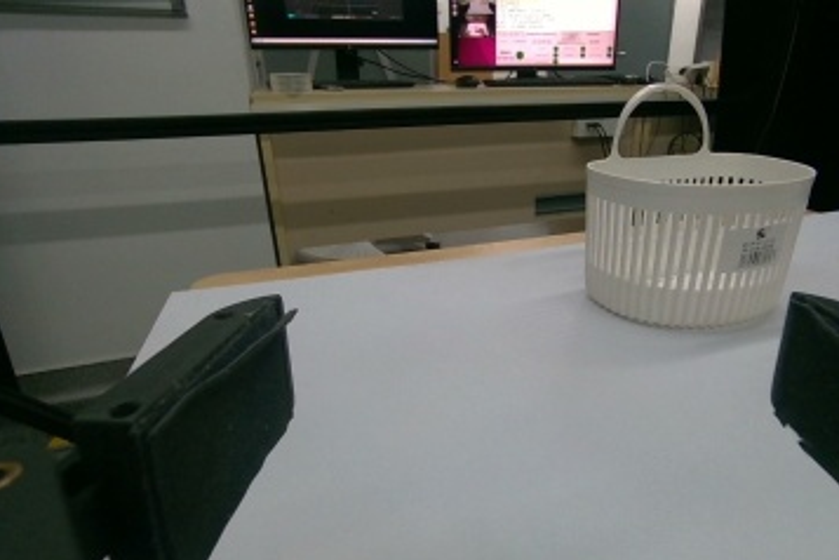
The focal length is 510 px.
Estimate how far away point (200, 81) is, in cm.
121.9
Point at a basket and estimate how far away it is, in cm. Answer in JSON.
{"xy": [696, 236], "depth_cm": 32.0}
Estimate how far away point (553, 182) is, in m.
1.646
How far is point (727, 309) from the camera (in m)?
0.344
